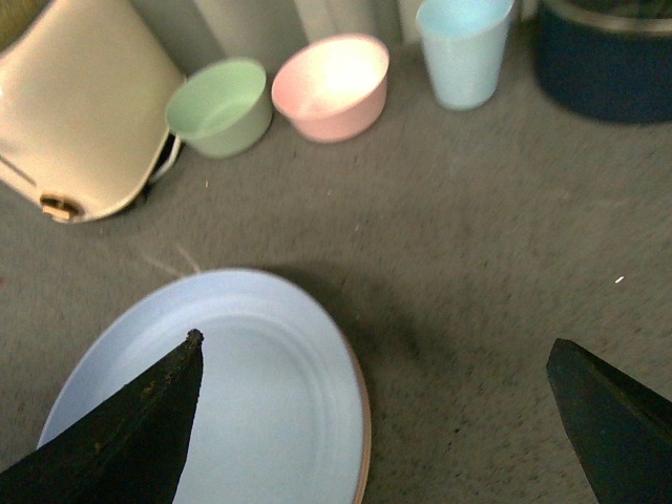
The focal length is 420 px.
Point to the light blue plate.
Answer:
(222,390)

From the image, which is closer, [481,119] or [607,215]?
[607,215]

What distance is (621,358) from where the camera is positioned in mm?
243

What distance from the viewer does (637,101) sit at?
1.008 feet

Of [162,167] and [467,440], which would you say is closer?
[467,440]

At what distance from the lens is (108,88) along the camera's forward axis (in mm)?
405

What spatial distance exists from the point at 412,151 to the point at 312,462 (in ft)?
0.879

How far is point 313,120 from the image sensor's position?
38.3 cm

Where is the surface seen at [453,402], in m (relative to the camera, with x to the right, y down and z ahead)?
(0.072, 0.090, 0.259)

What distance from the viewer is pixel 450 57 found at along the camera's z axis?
341 mm

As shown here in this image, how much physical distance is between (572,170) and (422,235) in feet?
0.413

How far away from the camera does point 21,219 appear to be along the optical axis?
1.653ft

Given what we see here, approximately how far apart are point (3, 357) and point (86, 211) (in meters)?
0.157

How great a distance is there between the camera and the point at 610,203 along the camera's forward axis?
0.297 metres

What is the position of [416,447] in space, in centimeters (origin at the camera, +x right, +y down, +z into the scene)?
(4.8, 11.6, 25.3)

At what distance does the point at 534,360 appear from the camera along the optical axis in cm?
25.6

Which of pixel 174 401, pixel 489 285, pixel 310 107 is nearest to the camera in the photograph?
pixel 174 401

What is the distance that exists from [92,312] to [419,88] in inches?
15.15
